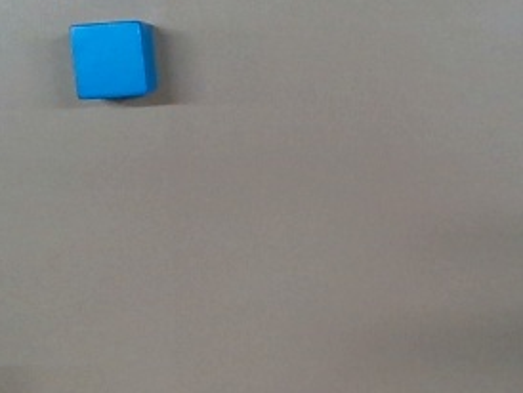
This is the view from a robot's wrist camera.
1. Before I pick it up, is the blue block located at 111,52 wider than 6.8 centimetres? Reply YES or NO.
NO
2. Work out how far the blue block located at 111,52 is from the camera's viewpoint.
50.0 centimetres
